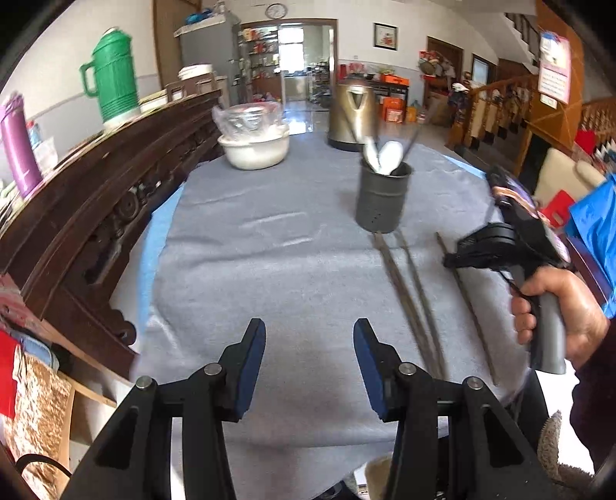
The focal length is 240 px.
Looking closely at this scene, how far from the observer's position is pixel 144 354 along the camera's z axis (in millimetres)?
211

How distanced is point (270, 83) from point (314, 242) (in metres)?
4.481

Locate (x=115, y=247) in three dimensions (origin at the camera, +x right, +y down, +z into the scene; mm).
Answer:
(-333, -29, 309)

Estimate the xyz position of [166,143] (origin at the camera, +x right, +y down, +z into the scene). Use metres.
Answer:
(-0.338, -0.290, 0.440)

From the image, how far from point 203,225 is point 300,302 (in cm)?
22.2

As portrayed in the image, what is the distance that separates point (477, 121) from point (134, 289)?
3579 mm

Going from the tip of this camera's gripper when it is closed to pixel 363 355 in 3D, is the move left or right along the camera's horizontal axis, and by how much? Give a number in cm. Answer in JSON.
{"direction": "right", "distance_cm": 2.4}

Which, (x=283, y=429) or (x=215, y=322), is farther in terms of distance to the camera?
(x=215, y=322)

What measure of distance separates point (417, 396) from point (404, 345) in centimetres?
17.9

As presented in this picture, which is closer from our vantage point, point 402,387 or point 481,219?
point 402,387

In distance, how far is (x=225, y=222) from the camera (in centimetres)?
37.0

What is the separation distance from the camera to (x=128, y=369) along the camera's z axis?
29.7 centimetres

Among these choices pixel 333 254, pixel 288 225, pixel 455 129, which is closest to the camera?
pixel 333 254

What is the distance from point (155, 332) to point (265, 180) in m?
0.363

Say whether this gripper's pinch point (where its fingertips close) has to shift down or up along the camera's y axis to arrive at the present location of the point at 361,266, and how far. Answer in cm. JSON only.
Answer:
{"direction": "up", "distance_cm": 3.2}

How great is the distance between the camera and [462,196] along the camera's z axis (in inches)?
17.10

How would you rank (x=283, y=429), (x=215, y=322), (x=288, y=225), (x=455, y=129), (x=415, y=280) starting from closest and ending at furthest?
(x=283, y=429) < (x=215, y=322) < (x=415, y=280) < (x=288, y=225) < (x=455, y=129)

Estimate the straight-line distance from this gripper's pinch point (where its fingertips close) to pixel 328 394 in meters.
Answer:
0.106

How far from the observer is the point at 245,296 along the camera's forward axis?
0.269m

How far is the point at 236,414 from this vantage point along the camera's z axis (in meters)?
0.062

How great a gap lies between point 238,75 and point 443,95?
371.1cm

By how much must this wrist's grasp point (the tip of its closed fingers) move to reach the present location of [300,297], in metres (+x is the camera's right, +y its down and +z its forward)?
(-0.007, 0.003, 0.137)

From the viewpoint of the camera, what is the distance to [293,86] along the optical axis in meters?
3.734

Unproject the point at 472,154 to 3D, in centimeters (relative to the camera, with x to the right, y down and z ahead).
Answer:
(201.6, -134.5, 213.8)

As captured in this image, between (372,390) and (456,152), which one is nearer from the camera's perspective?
(372,390)

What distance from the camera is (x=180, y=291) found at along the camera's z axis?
27.1cm

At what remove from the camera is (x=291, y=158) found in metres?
0.557
